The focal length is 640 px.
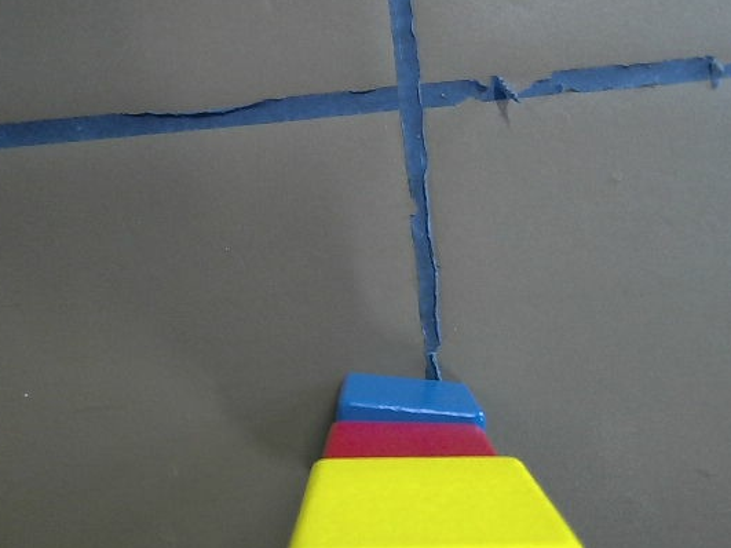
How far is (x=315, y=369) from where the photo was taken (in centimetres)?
26.3

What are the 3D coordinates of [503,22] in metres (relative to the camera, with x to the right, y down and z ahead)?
(0.056, -0.103, 0.258)

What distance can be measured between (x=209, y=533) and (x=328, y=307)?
0.343ft

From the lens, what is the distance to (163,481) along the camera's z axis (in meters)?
0.27

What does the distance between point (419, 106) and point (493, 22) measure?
0.05 metres

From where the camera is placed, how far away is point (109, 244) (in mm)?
262

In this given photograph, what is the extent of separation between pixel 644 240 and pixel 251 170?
164 mm

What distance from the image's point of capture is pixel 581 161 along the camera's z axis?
0.26 metres

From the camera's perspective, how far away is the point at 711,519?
0.867 ft

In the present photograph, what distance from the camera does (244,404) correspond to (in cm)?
26.4

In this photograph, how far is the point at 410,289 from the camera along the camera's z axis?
0.859 feet

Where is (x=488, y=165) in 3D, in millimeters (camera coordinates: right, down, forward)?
(50, -44, 260)

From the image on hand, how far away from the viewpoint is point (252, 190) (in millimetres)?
261

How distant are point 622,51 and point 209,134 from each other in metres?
0.17

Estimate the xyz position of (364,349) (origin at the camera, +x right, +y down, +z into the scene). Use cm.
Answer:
(-0.1, 3.1, 26.3)

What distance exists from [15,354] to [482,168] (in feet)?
0.67

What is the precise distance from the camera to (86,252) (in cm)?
26.2

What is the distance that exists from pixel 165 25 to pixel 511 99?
0.14 metres
